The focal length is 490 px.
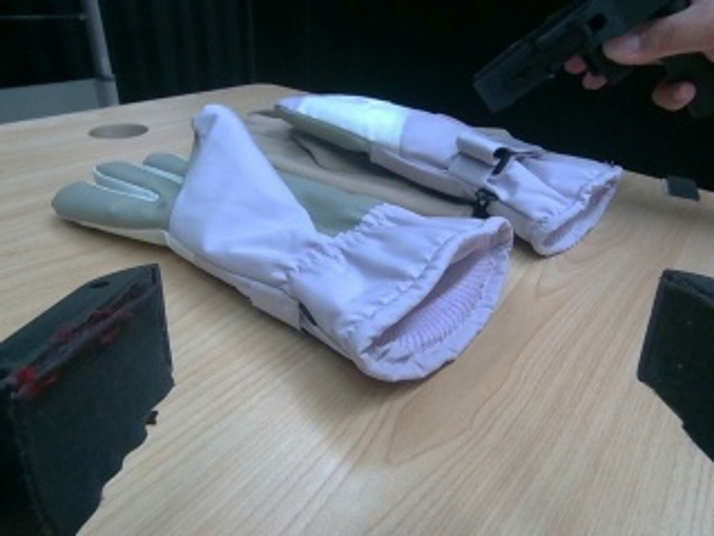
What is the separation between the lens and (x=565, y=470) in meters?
0.153

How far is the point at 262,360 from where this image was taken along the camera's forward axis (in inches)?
7.49

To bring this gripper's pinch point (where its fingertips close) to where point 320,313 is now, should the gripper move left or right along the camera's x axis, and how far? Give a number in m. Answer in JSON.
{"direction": "left", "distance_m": 0.023}

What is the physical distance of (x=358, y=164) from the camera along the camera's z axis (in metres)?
0.344

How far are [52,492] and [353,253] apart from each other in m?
0.137

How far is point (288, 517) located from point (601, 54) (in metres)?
0.294

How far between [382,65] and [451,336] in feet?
1.730

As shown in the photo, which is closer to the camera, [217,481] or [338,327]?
[217,481]

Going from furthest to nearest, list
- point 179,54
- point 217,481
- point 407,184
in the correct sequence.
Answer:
point 179,54
point 407,184
point 217,481

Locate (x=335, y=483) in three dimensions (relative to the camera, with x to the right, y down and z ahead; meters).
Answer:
(-0.006, 0.065, 0.146)

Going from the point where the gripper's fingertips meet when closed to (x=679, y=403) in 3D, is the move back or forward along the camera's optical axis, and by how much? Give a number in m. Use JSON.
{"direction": "back", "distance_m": 0.035}

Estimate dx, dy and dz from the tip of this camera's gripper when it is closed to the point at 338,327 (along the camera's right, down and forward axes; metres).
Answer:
(-0.017, 0.013, 0.053)

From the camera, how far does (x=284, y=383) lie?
181 millimetres

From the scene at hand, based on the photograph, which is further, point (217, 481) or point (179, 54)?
point (179, 54)

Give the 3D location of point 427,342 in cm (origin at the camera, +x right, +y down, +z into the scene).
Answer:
(2.6, 2.8, 18.3)

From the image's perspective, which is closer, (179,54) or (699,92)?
(699,92)

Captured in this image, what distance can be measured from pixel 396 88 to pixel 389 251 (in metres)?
0.497

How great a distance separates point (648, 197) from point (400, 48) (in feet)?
1.217

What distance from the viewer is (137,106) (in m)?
0.519

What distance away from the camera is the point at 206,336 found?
0.202 m

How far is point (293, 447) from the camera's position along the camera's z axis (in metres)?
0.157

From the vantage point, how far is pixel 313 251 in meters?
0.196

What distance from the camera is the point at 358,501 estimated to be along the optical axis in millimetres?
141

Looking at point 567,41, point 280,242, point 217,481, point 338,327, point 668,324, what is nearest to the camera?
point 668,324

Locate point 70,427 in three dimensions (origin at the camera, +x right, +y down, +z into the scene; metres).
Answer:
(-0.038, 0.021, 0.064)

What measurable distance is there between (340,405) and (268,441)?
0.092 feet

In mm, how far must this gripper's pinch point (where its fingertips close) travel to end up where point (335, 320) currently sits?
58
